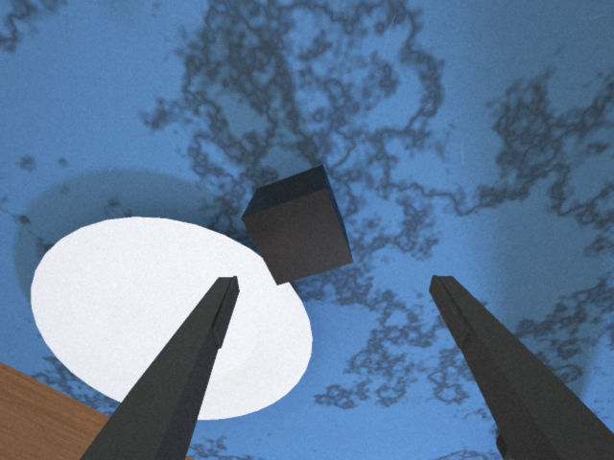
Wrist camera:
Operator: So which is further, the cube located at (297, 226) or the plate located at (147, 294)?
Robot: plate
Operator: So how far away from us is the point at (328, 439) in this picture, in millimeters? No need to be exact. Number only.
Robot: 352
Operator: does the camera sit more than 440 mm from the point at (497, 100)
Robot: Nope
Operator: Camera distance of the point at (78, 161), in millimeters? No need to be exact. Number only.
Robot: 199
Operator: How far away does the point at (605, 67) sit from the point where this was shot, in millimeters? No need to be exact. Number only.
Robot: 169
Operator: which one closer to camera, the point at (530, 348) or the point at (298, 236)?
Robot: point at (298, 236)
Operator: What's the distance between the cube located at (297, 226) and the point at (497, 100), in millimeters? No need to be exact. Number only.
Robot: 147
Operator: Estimate how far from the lens the point at (566, 182) is. Use millimeters. No need to be exact. Number only.
Robot: 201
